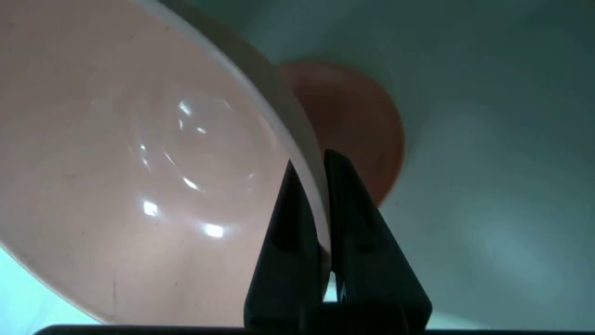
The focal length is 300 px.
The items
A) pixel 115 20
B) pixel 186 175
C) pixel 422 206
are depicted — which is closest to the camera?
pixel 115 20

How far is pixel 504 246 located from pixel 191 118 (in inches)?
8.82

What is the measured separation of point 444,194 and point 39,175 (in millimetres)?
256

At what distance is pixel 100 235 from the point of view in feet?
0.522

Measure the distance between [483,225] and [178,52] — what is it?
229mm

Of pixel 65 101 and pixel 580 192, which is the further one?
pixel 580 192

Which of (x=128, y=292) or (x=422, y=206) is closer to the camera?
(x=128, y=292)

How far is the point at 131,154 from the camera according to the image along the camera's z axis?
16.1 centimetres

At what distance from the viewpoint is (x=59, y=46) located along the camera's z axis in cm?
12.1

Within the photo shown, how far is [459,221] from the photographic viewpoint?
22.6 cm

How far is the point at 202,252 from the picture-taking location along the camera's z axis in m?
0.163

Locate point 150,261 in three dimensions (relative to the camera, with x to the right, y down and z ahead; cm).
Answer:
(-7.9, 5.1, 16.3)

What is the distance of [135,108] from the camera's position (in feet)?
0.487

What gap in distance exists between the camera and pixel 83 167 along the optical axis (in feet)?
0.504

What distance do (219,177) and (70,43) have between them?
0.084 meters

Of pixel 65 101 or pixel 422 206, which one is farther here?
pixel 422 206

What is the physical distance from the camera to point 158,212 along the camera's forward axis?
16.8 cm

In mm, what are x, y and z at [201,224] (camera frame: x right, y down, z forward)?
(-52, 32, 166)

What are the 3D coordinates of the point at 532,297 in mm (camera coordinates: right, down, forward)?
(154, 85, 196)

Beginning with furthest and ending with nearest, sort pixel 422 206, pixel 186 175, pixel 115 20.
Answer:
pixel 422 206, pixel 186 175, pixel 115 20

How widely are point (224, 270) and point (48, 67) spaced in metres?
0.120

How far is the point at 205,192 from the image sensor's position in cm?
16.3

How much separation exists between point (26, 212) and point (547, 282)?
0.995 ft
